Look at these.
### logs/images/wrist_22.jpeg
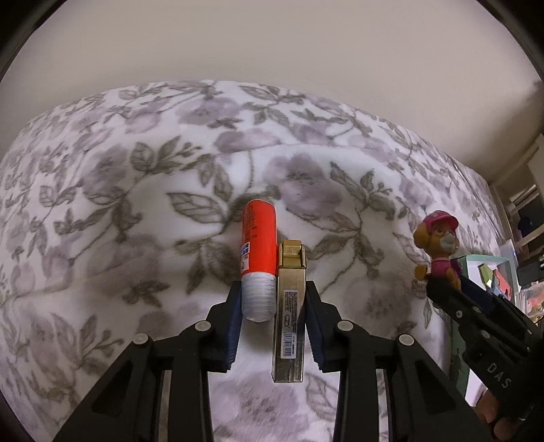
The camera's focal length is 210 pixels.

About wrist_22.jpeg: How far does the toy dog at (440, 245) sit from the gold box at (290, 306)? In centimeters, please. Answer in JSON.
{"answer_cm": 12.2}
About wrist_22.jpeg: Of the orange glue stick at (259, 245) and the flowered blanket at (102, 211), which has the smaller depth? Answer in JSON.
{"answer": "orange glue stick"}
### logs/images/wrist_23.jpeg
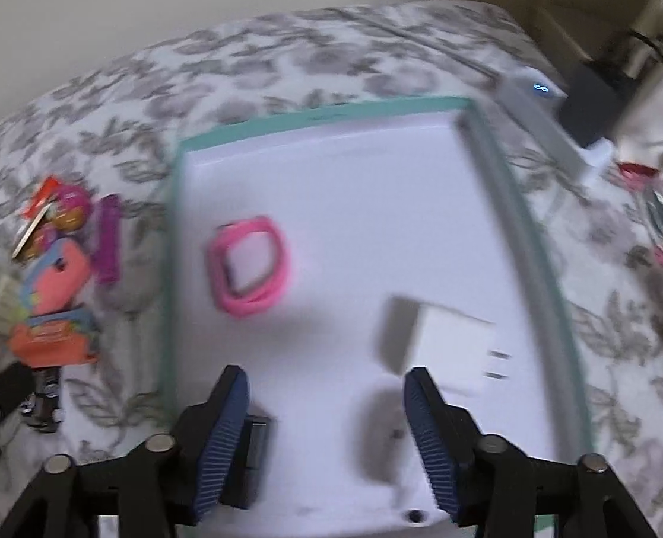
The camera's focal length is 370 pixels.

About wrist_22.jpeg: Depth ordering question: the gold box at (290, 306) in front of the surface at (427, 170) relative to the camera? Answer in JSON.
{"answer": true}
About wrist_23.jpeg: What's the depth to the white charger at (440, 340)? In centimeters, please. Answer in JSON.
{"answer_cm": 17.8}
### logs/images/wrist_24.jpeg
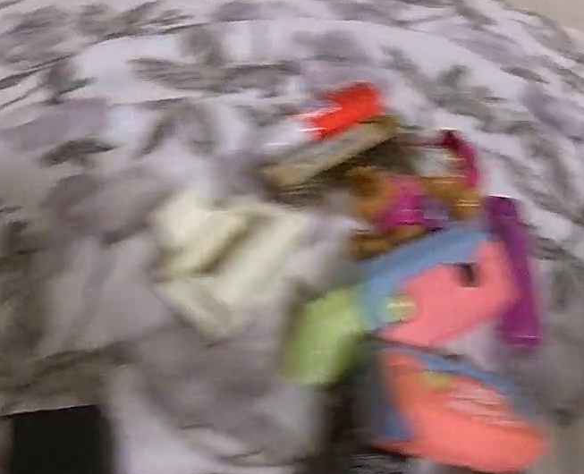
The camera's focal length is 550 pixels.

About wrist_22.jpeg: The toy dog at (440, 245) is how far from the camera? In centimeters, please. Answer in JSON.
{"answer_cm": 11.9}
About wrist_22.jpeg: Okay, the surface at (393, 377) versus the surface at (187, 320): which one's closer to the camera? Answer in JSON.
{"answer": "surface at (393, 377)"}
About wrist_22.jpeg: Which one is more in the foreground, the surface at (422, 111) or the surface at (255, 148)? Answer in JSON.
{"answer": "surface at (255, 148)"}
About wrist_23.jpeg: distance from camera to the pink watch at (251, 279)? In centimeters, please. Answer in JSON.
{"answer_cm": 22.9}
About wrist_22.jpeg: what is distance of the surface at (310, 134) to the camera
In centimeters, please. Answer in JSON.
{"answer_cm": 21.7}
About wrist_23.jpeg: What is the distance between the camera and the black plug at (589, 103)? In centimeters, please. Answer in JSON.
{"answer_cm": 19.4}
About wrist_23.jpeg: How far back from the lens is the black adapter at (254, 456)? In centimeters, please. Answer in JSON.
{"answer_cm": 16.1}
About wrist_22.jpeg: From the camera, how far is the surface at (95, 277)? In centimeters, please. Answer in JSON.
{"answer_cm": 11.9}
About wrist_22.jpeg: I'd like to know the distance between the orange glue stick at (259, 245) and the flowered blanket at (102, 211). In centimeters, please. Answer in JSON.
{"answer_cm": 14.9}
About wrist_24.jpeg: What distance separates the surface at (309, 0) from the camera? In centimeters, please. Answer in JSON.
{"answer_cm": 37.5}
